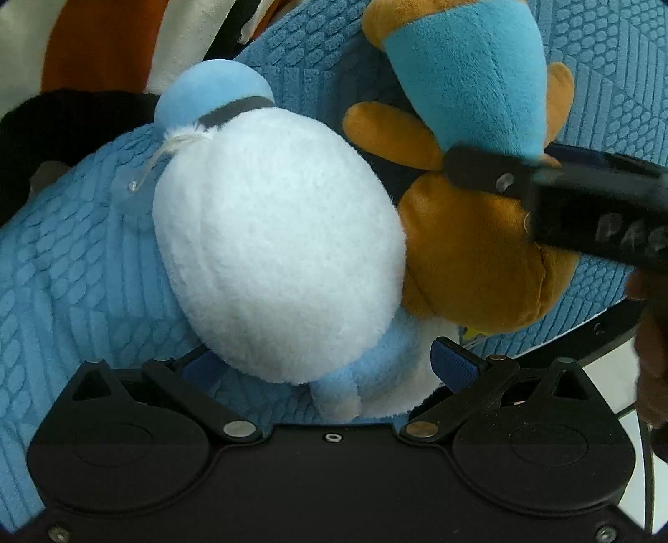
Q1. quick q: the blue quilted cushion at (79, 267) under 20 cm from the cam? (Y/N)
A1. Y

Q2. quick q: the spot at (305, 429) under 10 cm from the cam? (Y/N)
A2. Y

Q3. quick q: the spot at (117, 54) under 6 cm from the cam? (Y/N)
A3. N

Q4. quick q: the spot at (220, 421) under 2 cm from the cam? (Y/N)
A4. N

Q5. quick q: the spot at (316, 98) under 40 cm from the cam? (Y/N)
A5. Y

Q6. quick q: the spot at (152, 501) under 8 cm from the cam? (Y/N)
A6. Y

